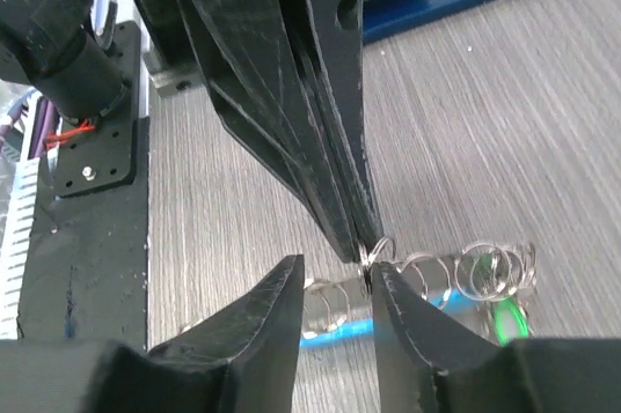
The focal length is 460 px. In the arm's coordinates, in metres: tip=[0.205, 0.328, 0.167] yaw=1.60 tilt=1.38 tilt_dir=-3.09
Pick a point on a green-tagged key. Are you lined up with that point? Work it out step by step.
Green-tagged key: at (503, 318)
Going straight down, the gripper lands at: (376, 362)
Gap right in the image: about 0.079 m
Gap up in the image: about 0.023 m
Image right, in the arm's axes = (cos(yaw), sin(yaw)) = (cos(1.60), sin(1.60)) = (-0.029, 1.000)
Image up, in the arm's axes = (-sin(yaw), cos(yaw)) = (-1.000, -0.029)
Move = gap right * image right + gap up * image up = 0.079 * (-0.029, 1.000) + 0.023 * (-1.000, -0.029) = (-0.025, 0.078) m
New position = tip + move = (0.205, 0.328) + (-0.025, 0.078) = (0.180, 0.406) m
Length of the move = sqrt((-0.025)^2 + 0.078^2) = 0.082 m
Lined up (within 0.02 m)? 0.082 >= 0.02, so no
